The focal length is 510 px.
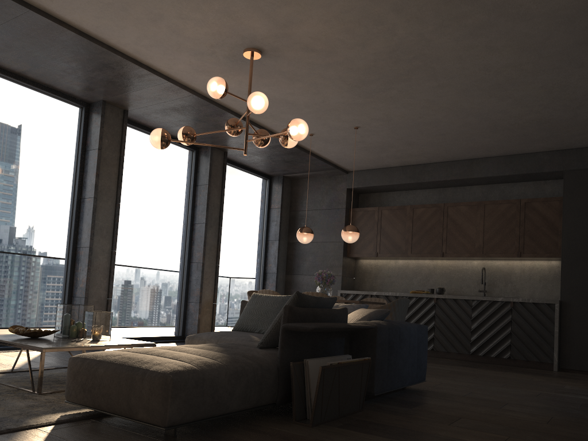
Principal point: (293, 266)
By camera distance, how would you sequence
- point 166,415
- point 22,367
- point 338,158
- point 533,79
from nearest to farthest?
point 166,415 → point 22,367 → point 533,79 → point 338,158

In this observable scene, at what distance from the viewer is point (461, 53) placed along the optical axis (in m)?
4.62

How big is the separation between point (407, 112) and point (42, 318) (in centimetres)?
494

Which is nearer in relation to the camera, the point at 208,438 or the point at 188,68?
the point at 208,438

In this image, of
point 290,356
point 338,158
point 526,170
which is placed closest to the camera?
point 290,356

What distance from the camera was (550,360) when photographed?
22.4 ft

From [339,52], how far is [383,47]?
1.36ft

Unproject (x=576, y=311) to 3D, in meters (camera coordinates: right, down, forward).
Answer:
(3.78, 0.59, 6.78)

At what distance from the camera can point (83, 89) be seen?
19.3 feet

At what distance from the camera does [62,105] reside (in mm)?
6049

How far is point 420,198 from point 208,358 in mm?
6581

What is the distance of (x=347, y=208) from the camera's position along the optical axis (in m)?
8.97

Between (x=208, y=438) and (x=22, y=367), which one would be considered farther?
(x=22, y=367)

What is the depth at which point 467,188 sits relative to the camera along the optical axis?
27.0 ft

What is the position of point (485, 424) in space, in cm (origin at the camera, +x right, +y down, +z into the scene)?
(123, 102, 327)

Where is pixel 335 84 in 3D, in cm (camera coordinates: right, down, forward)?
(45, -196, 544)

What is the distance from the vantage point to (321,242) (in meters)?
9.12

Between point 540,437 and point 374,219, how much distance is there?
6.01m

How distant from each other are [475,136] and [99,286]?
17.2ft

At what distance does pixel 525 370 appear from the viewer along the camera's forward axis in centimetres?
664

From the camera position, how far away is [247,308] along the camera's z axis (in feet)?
16.9

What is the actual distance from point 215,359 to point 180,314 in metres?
4.97

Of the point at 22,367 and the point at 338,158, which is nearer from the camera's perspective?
the point at 22,367
